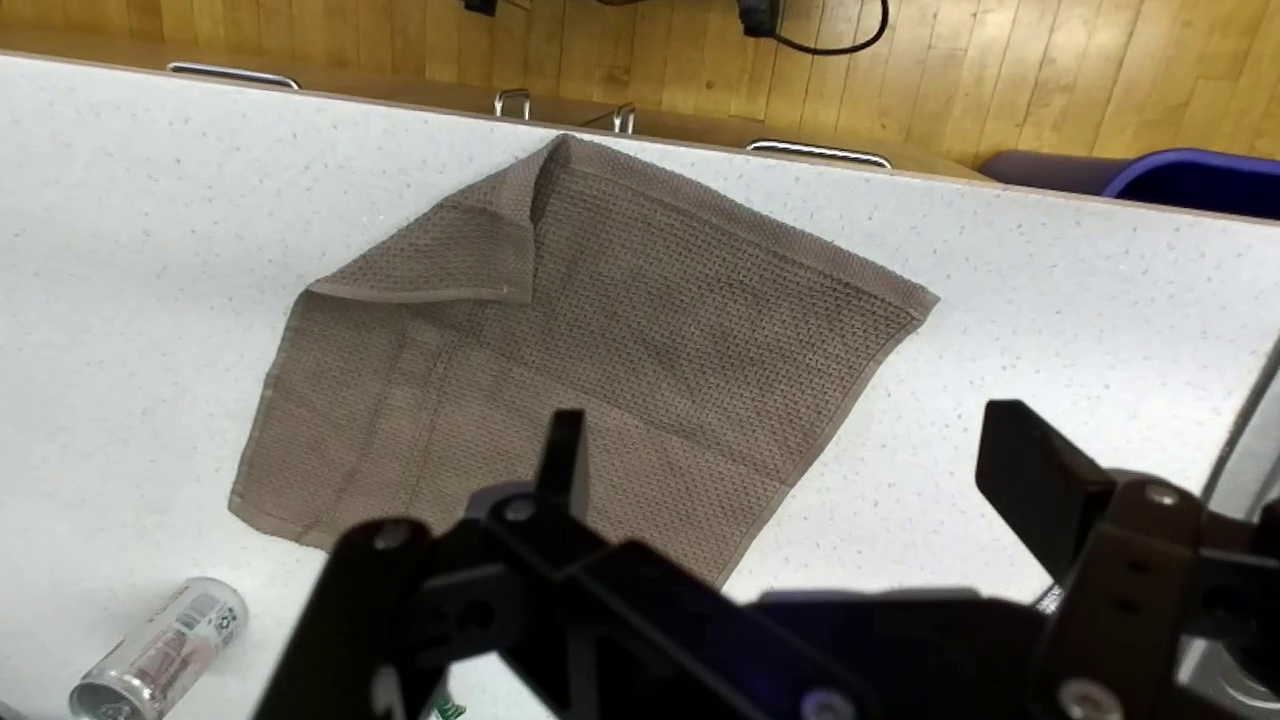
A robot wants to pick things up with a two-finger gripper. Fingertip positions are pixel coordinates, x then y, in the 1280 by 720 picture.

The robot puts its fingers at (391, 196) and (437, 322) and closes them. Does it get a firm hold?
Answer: Yes

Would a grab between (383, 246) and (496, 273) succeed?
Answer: No

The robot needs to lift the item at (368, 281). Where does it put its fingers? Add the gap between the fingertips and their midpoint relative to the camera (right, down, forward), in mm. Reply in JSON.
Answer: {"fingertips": [[423, 198], [482, 310]], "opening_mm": 75, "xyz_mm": [-116, -58, 440]}

